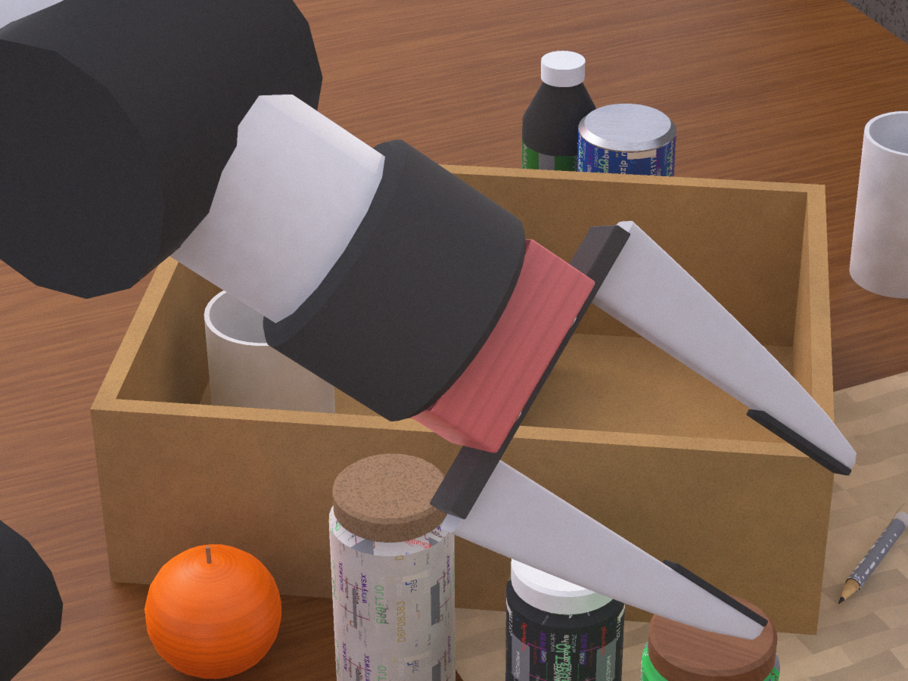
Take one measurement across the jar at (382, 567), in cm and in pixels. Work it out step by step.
Real span ≈ 6.2 cm
Edges: (332, 568), (454, 567)
Span in the image = √((454 − 332)² + (568 − 567)²) = 122 px
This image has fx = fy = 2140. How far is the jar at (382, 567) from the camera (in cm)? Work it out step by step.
Distance from the camera = focal length × real span / span in the image = 2140 × 6.2 / 122 = 108.8 cm
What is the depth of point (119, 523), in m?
1.203
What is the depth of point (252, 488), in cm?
117.8
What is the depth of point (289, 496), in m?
1.177
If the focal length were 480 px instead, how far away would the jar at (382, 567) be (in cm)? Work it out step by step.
Distance from the camera = focal length × real span / span in the image = 480 × 6.2 / 122 = 24.4 cm
